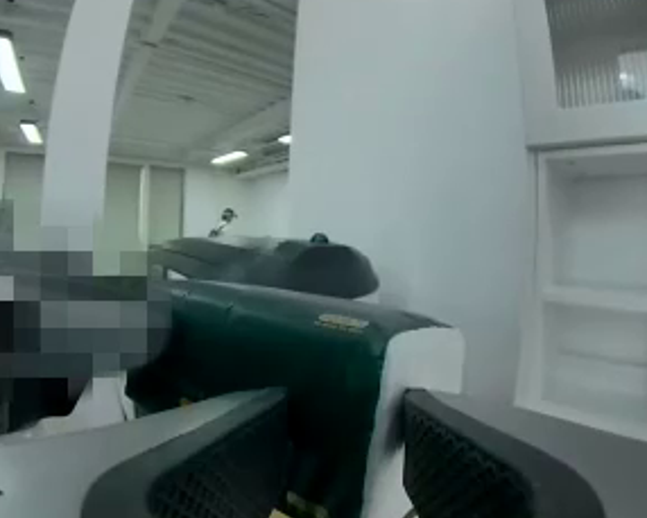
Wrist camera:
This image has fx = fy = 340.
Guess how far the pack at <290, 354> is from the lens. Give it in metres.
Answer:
That's 0.11 metres.
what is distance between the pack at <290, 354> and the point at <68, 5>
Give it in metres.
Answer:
About 2.80 metres.
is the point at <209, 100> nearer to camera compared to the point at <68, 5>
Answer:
no
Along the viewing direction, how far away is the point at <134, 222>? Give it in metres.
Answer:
Maybe 5.76 metres.
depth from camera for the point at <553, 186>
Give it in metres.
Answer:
Its depth is about 0.53 metres.
